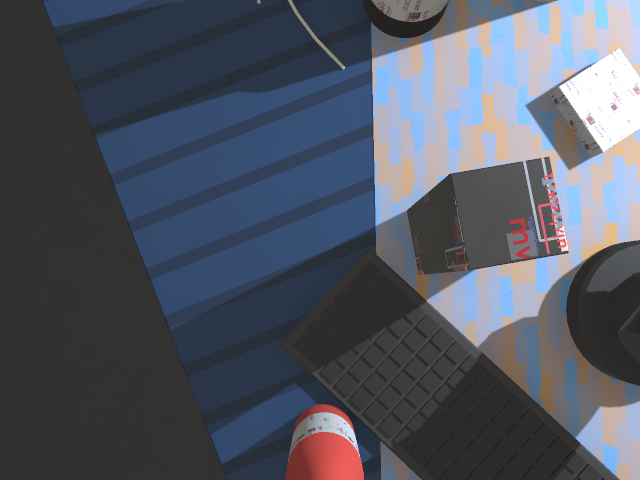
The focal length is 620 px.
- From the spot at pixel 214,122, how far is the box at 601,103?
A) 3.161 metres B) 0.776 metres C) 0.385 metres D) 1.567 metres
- C
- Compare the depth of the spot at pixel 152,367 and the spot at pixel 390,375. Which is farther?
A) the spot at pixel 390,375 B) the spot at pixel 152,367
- B
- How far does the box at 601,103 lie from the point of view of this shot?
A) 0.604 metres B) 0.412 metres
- A
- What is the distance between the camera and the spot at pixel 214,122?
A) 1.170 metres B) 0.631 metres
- B
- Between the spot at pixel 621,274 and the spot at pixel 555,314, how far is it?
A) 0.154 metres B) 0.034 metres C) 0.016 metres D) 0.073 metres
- D
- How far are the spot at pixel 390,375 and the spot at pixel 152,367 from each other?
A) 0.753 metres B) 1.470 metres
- A
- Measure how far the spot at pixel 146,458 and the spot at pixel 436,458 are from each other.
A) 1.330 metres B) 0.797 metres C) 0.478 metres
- B
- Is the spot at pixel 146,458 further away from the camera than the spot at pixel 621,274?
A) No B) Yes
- B
